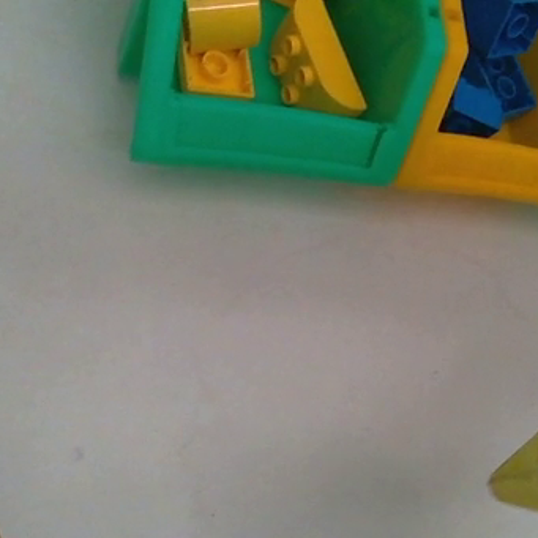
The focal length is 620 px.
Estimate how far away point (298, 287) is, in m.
0.289
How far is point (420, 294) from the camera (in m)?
0.320
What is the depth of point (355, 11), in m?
0.301
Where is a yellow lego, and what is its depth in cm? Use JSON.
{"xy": [308, 62], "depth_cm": 28.3}
